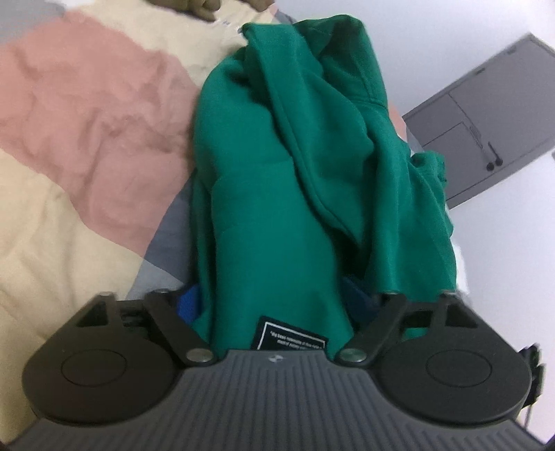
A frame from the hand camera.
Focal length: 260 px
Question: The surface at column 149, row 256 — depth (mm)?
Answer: Estimated at 144 mm.

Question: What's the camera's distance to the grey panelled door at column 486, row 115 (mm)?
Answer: Maybe 1220 mm.

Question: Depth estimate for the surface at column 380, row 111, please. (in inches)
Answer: Somewhere near 11.5 in.

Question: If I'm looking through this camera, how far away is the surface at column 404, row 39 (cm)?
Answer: 126.1 cm from the camera.

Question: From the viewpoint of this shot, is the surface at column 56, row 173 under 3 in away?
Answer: no

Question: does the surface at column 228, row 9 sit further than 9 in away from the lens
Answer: yes

